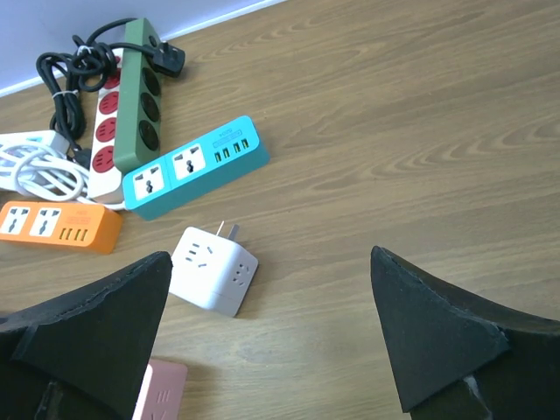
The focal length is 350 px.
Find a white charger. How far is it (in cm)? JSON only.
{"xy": [213, 273], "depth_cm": 27.4}
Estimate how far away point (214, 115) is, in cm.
42.6
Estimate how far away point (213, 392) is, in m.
0.293
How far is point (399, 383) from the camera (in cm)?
11.4
